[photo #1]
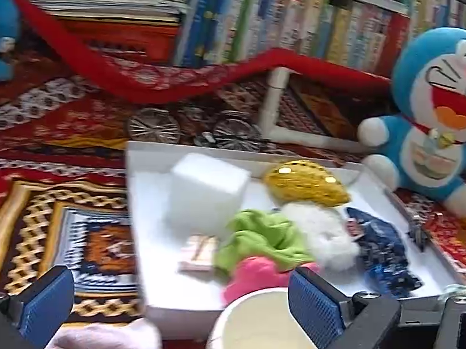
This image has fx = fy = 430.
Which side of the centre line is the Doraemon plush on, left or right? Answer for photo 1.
Right
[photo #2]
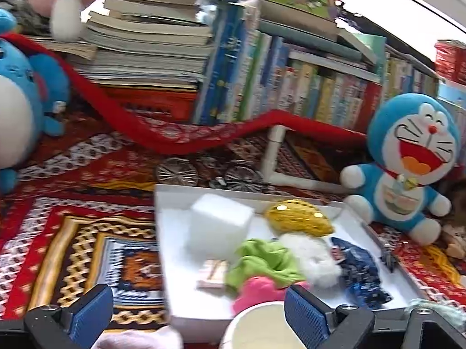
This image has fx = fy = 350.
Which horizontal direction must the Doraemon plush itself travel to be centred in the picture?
Left
